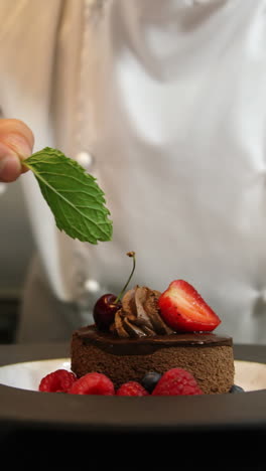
> depth of the chocolate mousse cake
0.479 meters
> What is the depth value of the sliced strawberry half?
0.489 meters
> From this vantage point, how far off is the chocolate ganache swirl?
0.489 meters
> Tell which is farther away: the cherry at 110,304 or point 173,102.
point 173,102
> How much farther than the mint sprig at 72,195 is point 114,87 from the camera?
0.180 meters
